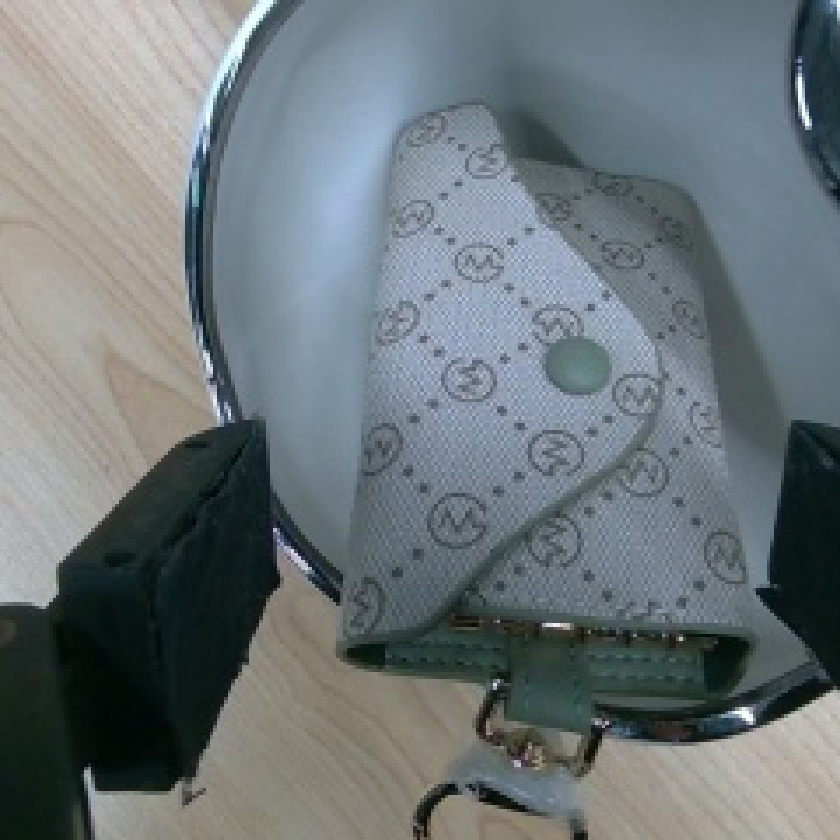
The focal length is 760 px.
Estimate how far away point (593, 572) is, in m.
0.113
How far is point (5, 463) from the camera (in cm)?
18.9
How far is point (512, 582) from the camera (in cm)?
11.0
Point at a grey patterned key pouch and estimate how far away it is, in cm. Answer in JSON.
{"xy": [547, 568], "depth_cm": 11.2}
